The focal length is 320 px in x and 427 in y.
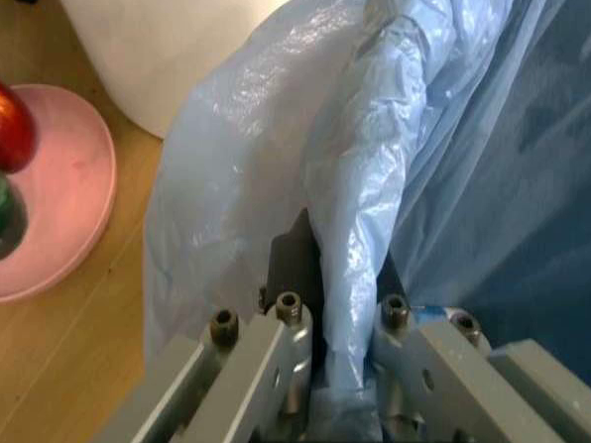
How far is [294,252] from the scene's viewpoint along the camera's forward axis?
117 millimetres

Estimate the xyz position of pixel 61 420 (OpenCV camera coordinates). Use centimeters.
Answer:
(-24.6, 15.8, 33.6)

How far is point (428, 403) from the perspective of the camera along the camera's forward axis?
80 mm

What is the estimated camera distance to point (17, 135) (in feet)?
1.223

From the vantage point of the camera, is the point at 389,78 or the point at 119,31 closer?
the point at 389,78

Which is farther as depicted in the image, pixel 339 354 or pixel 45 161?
pixel 45 161

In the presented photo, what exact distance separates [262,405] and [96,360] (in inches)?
14.33

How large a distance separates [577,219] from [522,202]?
0.029 meters

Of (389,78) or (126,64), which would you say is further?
(126,64)

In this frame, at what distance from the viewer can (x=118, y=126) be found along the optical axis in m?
0.441

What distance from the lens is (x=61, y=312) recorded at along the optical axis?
1.201 feet

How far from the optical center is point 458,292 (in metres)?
0.257

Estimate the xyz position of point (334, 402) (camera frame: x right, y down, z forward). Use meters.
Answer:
(0.012, 0.041, 0.095)

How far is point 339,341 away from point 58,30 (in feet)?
1.889

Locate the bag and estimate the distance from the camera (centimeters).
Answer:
(379, 188), 10.3 centimeters

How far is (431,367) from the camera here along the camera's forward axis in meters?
0.077

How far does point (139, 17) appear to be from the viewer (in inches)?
11.60
